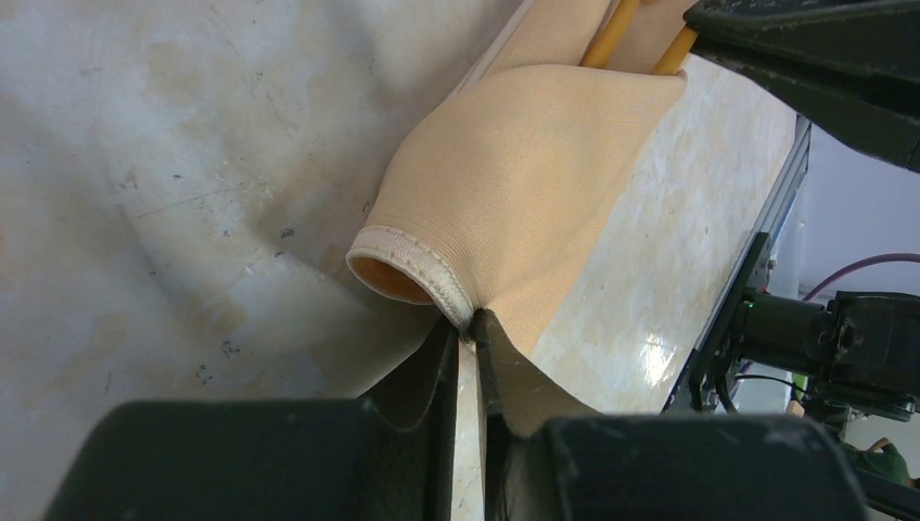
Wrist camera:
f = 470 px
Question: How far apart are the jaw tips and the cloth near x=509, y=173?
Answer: 1.9 in from the fingertips.

